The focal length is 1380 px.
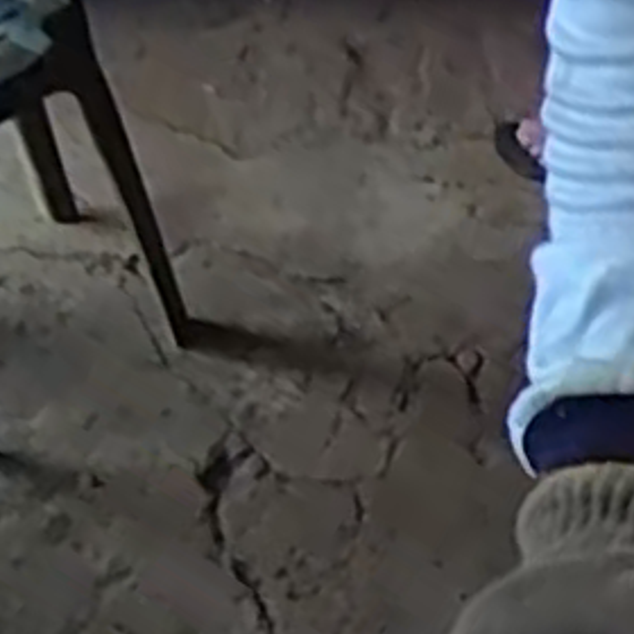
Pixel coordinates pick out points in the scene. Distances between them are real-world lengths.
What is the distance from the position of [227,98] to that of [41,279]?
0.401 meters

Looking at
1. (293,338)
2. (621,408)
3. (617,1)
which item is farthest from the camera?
(293,338)

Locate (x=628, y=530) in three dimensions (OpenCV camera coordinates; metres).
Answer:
(0.081, 0.056, 0.353)

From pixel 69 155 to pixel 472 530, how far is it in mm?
758

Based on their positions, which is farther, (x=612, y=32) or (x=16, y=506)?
(x=16, y=506)

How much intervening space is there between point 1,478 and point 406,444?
1.477 feet

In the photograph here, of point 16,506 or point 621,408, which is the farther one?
point 16,506

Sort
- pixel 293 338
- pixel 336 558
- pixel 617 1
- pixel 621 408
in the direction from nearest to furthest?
1. pixel 621 408
2. pixel 617 1
3. pixel 336 558
4. pixel 293 338

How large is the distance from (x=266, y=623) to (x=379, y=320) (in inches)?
17.74

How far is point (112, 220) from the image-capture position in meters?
1.781

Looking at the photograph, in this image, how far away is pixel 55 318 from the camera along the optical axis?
173.2cm

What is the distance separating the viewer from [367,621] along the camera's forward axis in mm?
1377

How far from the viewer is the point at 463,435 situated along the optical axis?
60.45 inches

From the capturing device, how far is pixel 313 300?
1734 millimetres

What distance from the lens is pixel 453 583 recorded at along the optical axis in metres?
1.378

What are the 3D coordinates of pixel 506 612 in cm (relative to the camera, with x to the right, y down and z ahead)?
(4.7, 7.3, 33.6)

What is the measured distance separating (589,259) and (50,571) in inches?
44.90

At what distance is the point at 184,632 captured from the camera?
1.377 meters

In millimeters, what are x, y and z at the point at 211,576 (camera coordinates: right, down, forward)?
(-111, 271, 1425)

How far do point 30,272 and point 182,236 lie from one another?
22.3cm

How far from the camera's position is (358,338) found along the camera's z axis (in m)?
1.660

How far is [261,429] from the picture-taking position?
1.577 m

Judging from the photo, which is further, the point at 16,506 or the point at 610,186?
the point at 16,506
